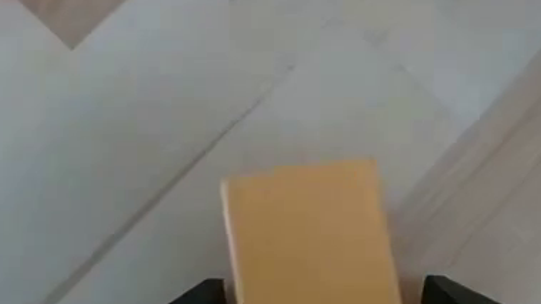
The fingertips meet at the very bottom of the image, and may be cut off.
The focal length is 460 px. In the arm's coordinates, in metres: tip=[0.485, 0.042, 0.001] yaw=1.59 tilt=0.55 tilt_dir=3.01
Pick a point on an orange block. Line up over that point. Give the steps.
Orange block: pixel (310, 289)
Spot straight below the gripper: (323, 299)
Offset right in the picture: about -0.007 m
Offset up in the picture: about 0.001 m
Picture right, in the arm's axes = (cos(yaw), sin(yaw)) = (cos(1.59), sin(1.59)) = (-0.019, 1.000)
Picture up, in the arm's axes = (-sin(yaw), cos(yaw)) = (-1.000, -0.019)
Move = offset right * picture right + offset up * picture up = -0.007 * (-0.019, 1.000) + 0.001 * (-1.000, -0.019) = (-0.001, -0.007) m
Goal = tip + move = (0.485, 0.042) + (-0.001, -0.007) = (0.484, 0.035) m
Distance to move = sqrt((-0.001)^2 + (-0.007)^2) = 0.007 m
Already lined up (within 0.02 m)? 0.007 < 0.02, so yes
